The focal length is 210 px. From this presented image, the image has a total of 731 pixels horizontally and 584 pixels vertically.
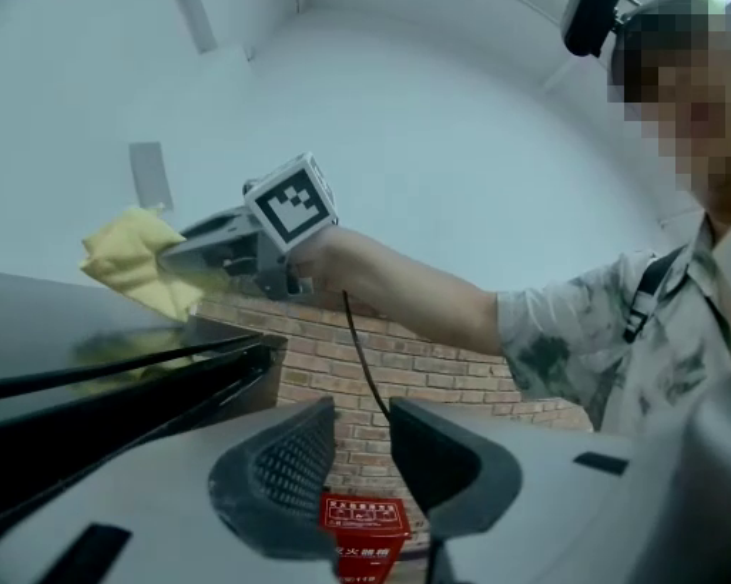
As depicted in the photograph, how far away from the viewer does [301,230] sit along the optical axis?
0.651 ft

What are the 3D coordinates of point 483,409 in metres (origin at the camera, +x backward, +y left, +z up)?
(-0.818, -0.522, -0.520)

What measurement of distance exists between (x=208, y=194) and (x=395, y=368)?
88.6cm

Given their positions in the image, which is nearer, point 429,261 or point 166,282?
point 166,282

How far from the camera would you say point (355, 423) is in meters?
0.741

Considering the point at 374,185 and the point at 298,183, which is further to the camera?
the point at 374,185

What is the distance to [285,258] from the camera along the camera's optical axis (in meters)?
0.212

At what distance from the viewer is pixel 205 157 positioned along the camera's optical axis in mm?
568

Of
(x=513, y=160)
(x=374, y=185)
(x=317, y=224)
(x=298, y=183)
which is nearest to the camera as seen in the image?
(x=298, y=183)

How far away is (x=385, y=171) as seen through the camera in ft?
2.220

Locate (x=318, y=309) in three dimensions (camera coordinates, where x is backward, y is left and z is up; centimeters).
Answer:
(-75.9, 16.8, -6.4)

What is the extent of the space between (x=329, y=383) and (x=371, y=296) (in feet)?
1.961

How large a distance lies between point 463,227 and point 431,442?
0.761 m

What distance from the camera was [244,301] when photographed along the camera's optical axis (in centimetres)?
72.5

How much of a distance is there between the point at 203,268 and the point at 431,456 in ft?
0.843

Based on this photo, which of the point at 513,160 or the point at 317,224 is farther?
the point at 513,160

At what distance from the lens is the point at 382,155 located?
2.236 ft

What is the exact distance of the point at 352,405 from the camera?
0.746 meters

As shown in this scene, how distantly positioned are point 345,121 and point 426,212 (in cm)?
46.2

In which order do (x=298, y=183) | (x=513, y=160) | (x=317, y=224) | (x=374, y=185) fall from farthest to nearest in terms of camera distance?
(x=513, y=160), (x=374, y=185), (x=317, y=224), (x=298, y=183)

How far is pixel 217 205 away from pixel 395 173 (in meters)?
0.597

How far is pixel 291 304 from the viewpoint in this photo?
29.46 inches

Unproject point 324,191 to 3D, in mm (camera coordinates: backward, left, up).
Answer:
(-190, 39, 95)
